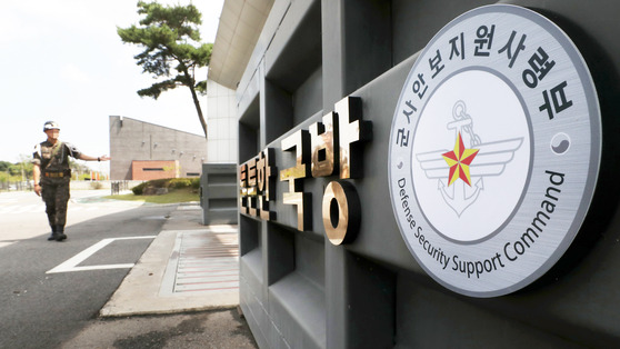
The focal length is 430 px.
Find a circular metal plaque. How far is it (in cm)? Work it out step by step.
Position in the image: (493, 151)
Edge pixels: (473, 296), (513, 7)
Apparent size = √((513 - 473)² + (296 - 7)²) = 292 px
True size ≈ 81.4 cm
Distance = focal length · true size / apparent size = 430 · 81.4 / 292 = 119.9 cm
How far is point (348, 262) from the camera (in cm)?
178.9
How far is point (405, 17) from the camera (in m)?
1.762
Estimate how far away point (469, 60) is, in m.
1.250
